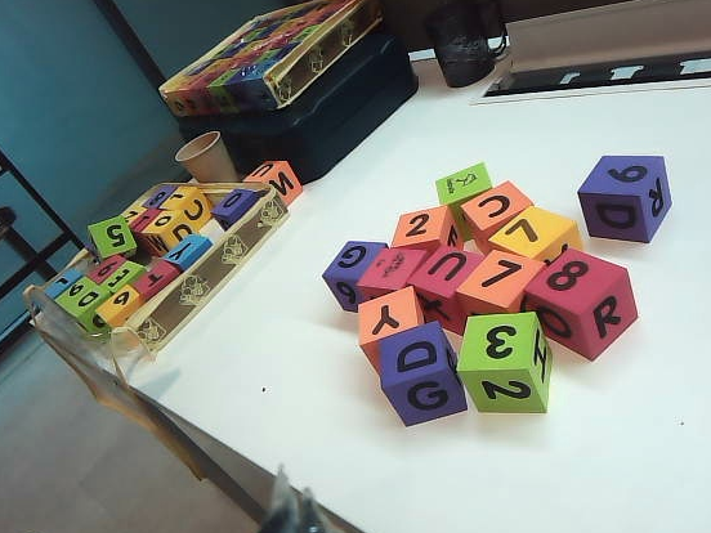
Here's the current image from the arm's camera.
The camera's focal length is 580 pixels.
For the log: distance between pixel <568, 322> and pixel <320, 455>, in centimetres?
21.6cm
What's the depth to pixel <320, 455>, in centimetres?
46.4cm
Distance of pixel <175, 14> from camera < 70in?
No
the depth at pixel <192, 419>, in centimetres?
56.8cm
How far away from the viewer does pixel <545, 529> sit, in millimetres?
348mm
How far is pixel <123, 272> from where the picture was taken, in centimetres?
77.8cm
